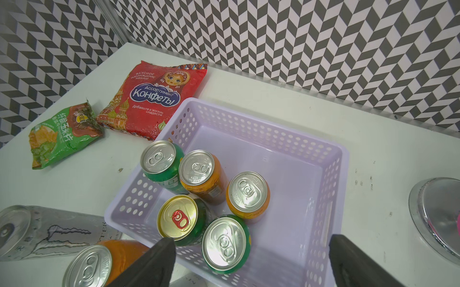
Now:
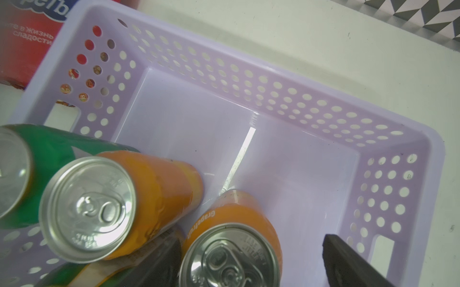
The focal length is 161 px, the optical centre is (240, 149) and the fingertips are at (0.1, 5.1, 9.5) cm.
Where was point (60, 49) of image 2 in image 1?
[175, 117]
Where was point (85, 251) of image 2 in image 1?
[192, 183]
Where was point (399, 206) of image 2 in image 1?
[334, 183]
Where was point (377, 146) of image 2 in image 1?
[326, 160]
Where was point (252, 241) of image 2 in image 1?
[256, 180]
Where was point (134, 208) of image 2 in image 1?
[212, 168]
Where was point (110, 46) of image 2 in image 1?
[190, 116]
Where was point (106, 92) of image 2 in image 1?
[183, 136]
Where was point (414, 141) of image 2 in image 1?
[337, 152]
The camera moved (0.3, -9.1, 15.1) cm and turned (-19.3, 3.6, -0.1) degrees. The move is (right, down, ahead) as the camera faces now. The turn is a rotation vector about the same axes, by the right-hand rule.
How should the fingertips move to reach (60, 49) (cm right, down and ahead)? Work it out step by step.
In image 1: (175, 117)
Lens distortion: small
With the camera's turn undone = (175, 117) rotated by (19.3, -3.6, 0.1) degrees = (153, 52)
Disparity in x = 153 - 60 = 93 px
Pixels from centre = 153 - 240 = -87 px
Depth = (focal length * move right - pixels from centre * move ahead) / disparity = (161 * 0.3 - (-87) * 15.1) / 93 = (48.3 - (-1313.7)) / 93 = 1362 / 93 = 14.6 cm
Right of the camera ≈ -16.4 cm
Down from the camera ≈ -8.5 cm
Offset = (right, down, depth) - fingertips = (-16.4, -8.5, 14.6) - (0.1, 5.1, 9.5) = (-16.5, -13.6, 5.1) cm
Between the fingers? no
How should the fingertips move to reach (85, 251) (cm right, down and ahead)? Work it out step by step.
In image 1: (192, 183)
Lens distortion: small
With the camera's turn undone = (192, 183) rotated by (19.3, -3.6, 0.1) degrees = (181, 128)
Disparity in y = 128 - 251 = -123 px
Pixels from centre = 128 - 149 = -21 px
Depth = (focal length * move down - pixels from centre * move ahead) / disparity = (161 * (-9.1) - (-21) * 15.1) / (-123) = (-1465.1 - (-317.1)) / (-123) = -1148 / (-123) = 9.3 cm
Right of the camera ≈ -9.1 cm
Down from the camera ≈ 5.5 cm
Offset = (right, down, depth) - fingertips = (-9.1, 5.5, 9.3) - (0.1, 5.1, 9.5) = (-9.2, 0.4, -0.2) cm
Between the fingers? no
